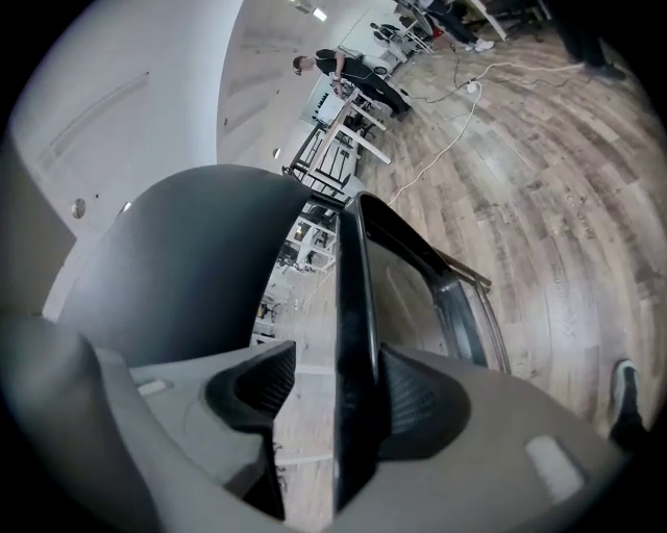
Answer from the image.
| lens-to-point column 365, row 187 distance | 6.5 feet |
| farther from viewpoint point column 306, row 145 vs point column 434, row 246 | point column 306, row 145 |
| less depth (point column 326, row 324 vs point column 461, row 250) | point column 461, row 250 |
